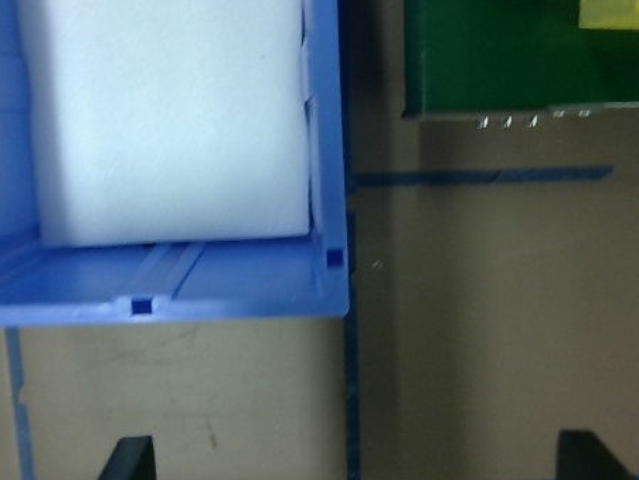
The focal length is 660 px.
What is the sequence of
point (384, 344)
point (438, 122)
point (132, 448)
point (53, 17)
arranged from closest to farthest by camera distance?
point (132, 448) → point (53, 17) → point (438, 122) → point (384, 344)

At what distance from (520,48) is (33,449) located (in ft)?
1.416

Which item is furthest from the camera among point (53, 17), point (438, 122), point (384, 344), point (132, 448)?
point (384, 344)

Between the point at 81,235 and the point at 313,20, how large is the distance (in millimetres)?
214

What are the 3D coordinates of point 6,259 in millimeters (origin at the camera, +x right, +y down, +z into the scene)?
(-177, 11, 367)

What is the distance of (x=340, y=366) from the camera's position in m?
0.476

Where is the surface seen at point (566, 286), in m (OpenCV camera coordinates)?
(0.173, 0.033, 0.468)

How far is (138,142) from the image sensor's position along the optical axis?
1.327 feet

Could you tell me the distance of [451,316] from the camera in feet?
1.543

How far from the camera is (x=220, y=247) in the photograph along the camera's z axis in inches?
16.56

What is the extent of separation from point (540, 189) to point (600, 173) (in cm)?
4.2

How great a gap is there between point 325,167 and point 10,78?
0.202m

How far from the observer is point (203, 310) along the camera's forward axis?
322 mm

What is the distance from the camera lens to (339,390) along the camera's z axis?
479 mm

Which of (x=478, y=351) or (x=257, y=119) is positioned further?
(x=478, y=351)

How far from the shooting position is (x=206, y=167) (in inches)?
16.13

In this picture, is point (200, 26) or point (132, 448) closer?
point (132, 448)

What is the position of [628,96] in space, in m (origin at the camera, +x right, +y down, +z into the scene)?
(0.176, -0.082, 0.375)

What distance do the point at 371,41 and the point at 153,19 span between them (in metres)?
0.140

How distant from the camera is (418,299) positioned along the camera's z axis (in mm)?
467

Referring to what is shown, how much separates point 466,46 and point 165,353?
0.290m

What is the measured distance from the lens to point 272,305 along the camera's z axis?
32.4 centimetres

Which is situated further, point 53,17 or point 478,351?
point 478,351
